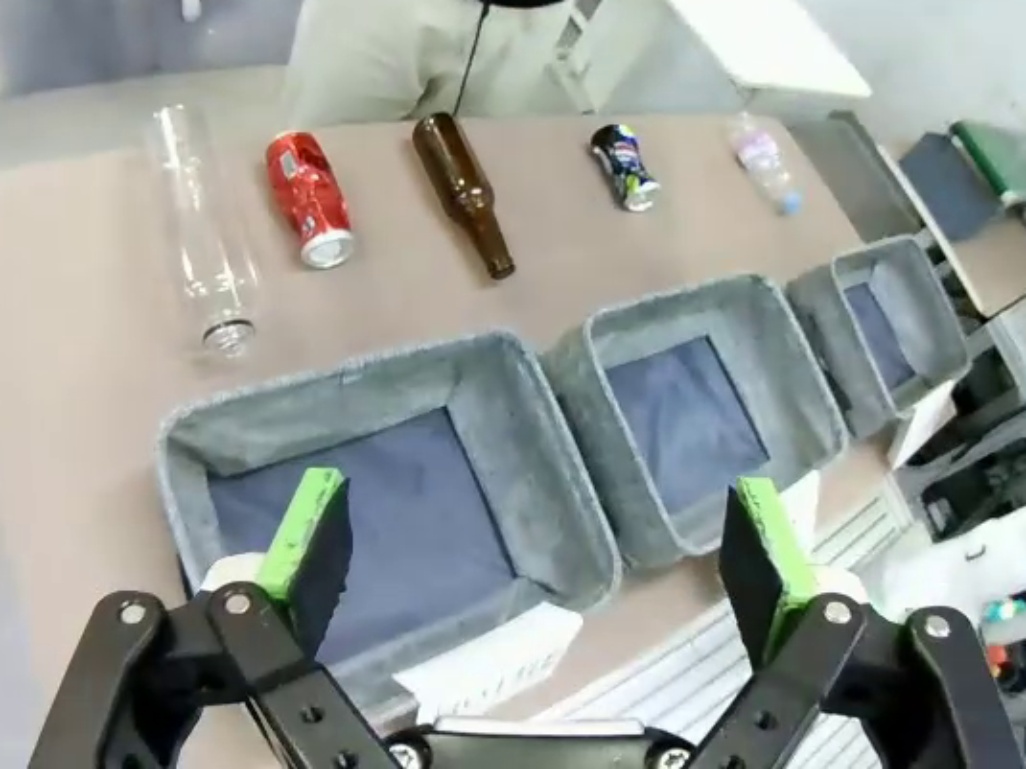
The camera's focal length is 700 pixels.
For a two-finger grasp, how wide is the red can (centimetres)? 6.0 cm
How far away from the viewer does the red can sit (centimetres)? 60.9 cm
